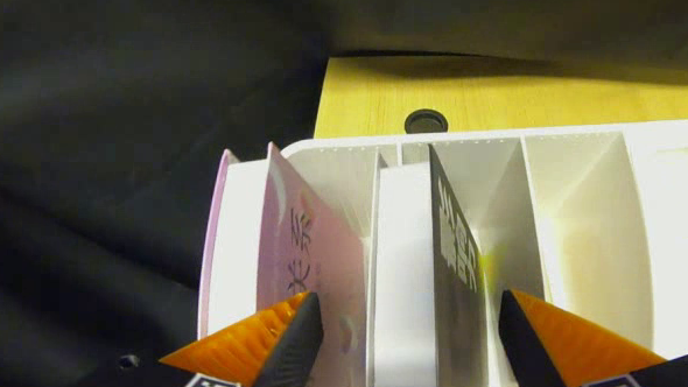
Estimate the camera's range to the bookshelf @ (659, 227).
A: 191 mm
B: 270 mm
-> A: 191 mm
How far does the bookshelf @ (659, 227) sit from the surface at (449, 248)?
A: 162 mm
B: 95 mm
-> A: 162 mm
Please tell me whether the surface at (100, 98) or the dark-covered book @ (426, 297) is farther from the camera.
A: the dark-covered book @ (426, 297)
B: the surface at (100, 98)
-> B: the surface at (100, 98)
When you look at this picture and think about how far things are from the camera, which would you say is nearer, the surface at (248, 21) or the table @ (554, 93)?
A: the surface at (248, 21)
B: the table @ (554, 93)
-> A: the surface at (248, 21)
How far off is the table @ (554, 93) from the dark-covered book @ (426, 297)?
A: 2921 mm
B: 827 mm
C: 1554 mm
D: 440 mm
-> D: 440 mm
